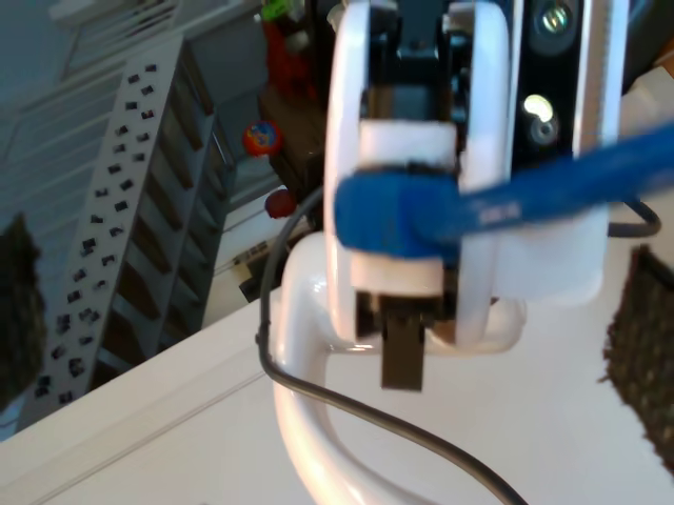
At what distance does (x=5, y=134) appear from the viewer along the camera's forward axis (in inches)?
119.49

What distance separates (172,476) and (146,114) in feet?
7.14

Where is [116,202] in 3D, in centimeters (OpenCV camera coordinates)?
(-105.2, -22.0, 297.1)

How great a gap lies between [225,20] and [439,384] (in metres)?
2.57

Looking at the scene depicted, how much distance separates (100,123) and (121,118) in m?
0.12

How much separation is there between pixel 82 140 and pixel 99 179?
0.24 meters

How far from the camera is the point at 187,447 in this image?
1.34 metres

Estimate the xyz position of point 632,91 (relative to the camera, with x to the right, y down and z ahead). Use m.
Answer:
(0.856, -0.475, 1.925)

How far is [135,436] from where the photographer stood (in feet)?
4.46

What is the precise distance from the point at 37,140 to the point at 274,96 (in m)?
1.36

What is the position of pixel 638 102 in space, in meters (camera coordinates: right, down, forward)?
(0.871, -0.438, 1.916)

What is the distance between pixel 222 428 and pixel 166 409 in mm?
130

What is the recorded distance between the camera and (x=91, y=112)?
309.0 centimetres

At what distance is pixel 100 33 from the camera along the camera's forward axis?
315.8cm

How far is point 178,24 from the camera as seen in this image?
3.23 metres

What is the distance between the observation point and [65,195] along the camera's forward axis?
118.51 inches

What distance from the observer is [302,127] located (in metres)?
3.77

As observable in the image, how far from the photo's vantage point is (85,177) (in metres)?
3.03
